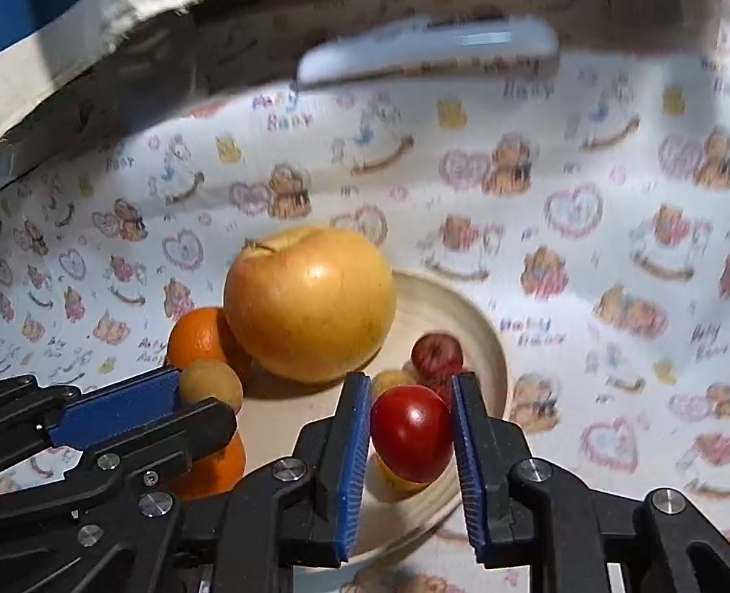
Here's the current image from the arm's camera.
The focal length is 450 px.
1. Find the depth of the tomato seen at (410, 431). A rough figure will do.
5 in
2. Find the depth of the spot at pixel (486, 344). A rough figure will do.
8 in
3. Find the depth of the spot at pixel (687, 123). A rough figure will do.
7 in
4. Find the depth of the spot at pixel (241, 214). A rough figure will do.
11 in
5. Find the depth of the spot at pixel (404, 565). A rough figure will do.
6 in
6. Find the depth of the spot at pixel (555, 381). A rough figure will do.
8 in
